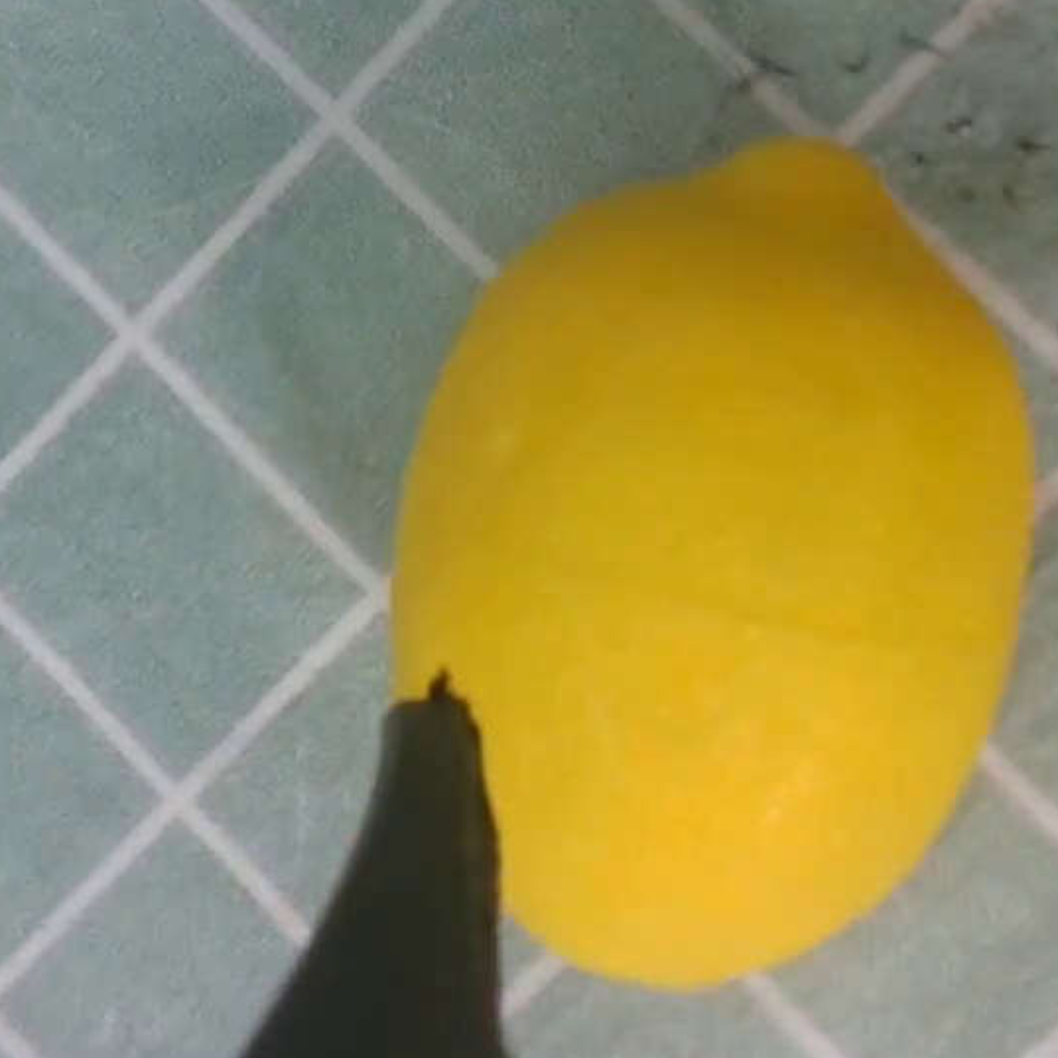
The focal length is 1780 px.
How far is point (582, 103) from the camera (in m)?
0.229
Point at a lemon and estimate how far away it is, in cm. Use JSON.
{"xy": [716, 558], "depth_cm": 16.6}
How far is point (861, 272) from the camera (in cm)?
17.5
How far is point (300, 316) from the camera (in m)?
0.236
